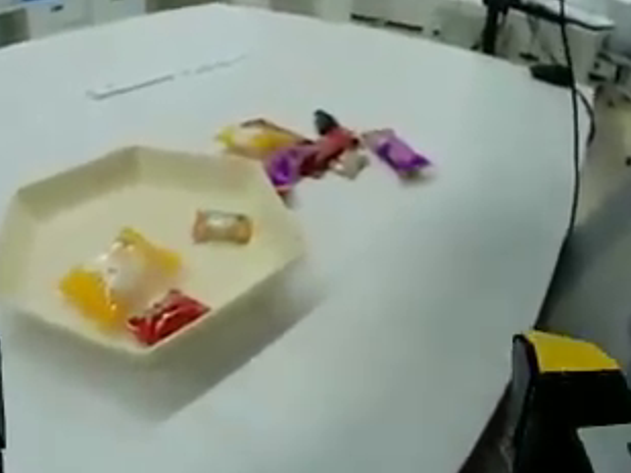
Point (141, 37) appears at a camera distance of 85.0 cm.
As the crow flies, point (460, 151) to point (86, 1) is 249.4 cm.
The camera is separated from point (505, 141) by 50.2 cm.
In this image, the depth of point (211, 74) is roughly 63.5 cm.
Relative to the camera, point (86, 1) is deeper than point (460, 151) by 153.1 cm.
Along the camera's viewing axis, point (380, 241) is 33.1 cm out.
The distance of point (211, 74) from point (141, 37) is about 36.8 cm.
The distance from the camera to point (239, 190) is 34.3 cm.
